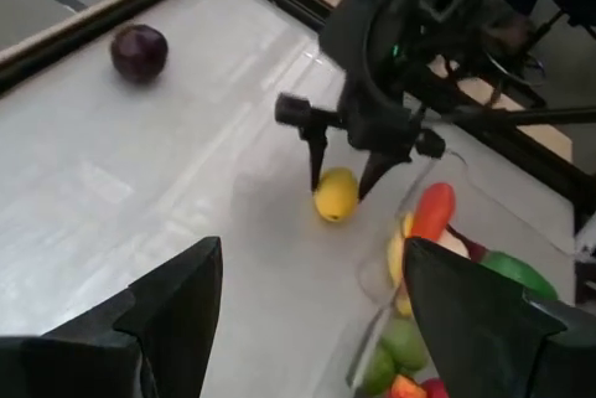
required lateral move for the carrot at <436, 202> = right
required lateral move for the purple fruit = left
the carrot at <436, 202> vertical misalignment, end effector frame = down by 10.9 cm
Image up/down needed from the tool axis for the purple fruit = up
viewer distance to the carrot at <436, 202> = 43.7 cm
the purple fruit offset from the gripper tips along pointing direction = 38.6 cm
